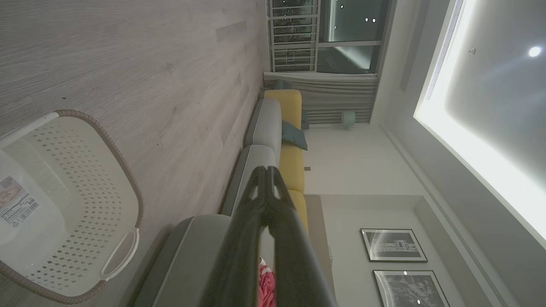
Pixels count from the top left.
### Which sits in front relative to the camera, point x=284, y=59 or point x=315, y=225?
Point x=315, y=225.

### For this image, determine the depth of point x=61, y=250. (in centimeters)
40.4 centimetres.

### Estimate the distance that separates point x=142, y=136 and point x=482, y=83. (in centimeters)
357.7 centimetres.

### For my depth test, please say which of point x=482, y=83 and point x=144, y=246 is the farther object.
Point x=482, y=83.

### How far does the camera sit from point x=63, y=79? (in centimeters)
44.4 centimetres.

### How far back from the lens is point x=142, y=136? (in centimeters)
70.3 centimetres.

